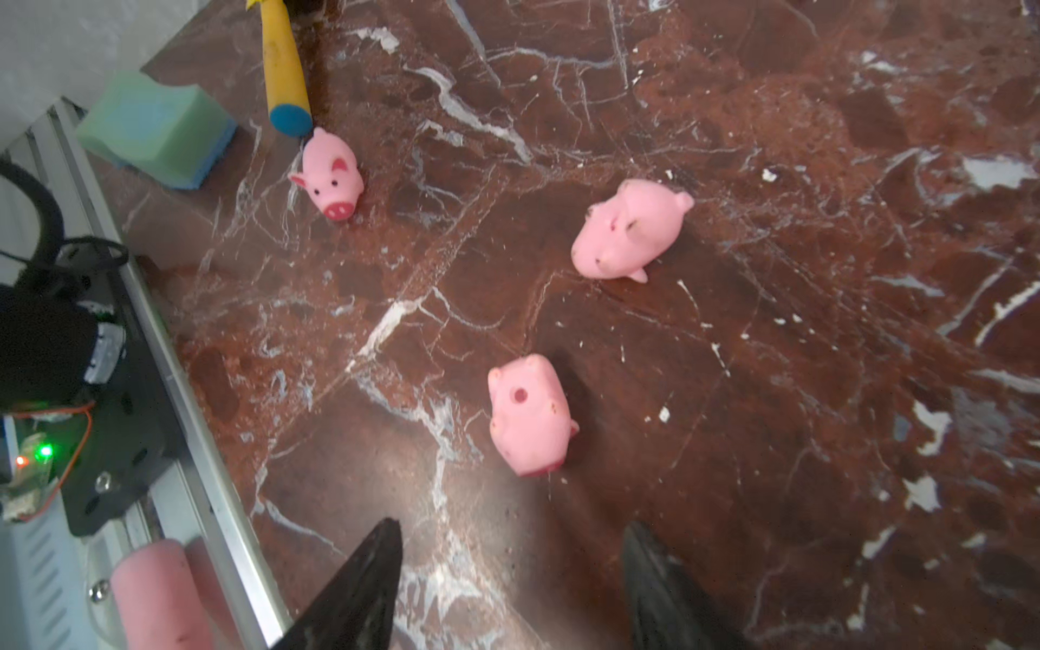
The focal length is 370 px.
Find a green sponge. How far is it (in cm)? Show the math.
Position in the image: (164, 129)
Edge pixels: (136, 166), (178, 86)
Span in pixels = √((178 - 136)² + (166 - 86)²) = 90 px
Actual span ≈ 6.0 cm
Depth = focal length · actual span / span in pixels = 370 · 6.0 / 90 = 24.7 cm
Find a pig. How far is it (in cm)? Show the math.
Position in the image: (634, 224)
Edge pixels: (587, 210), (666, 249)
Span in pixels = √((666 - 587)² + (249 - 210)²) = 88 px
Actual span ≈ 3.6 cm
Depth = focal length · actual span / span in pixels = 370 · 3.6 / 88 = 15.1 cm
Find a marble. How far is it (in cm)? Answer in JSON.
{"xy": [803, 391], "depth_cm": 14.2}
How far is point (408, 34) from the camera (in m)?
0.261
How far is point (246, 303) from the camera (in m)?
0.228
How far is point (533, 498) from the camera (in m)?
0.155
